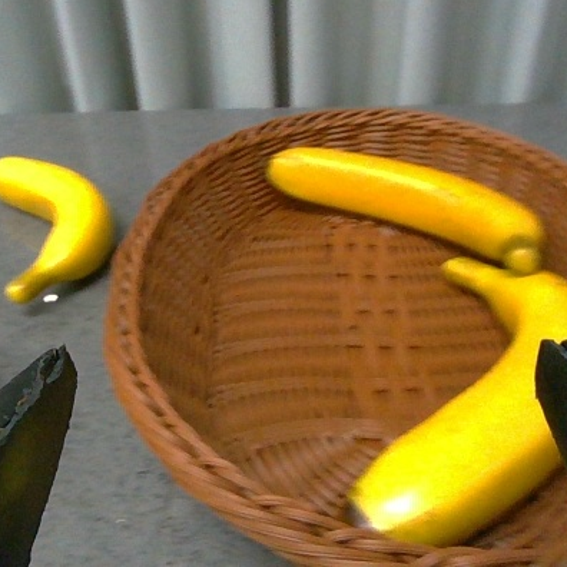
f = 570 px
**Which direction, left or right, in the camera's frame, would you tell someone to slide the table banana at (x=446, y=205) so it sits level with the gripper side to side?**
left

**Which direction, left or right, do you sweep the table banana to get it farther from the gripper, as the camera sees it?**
right

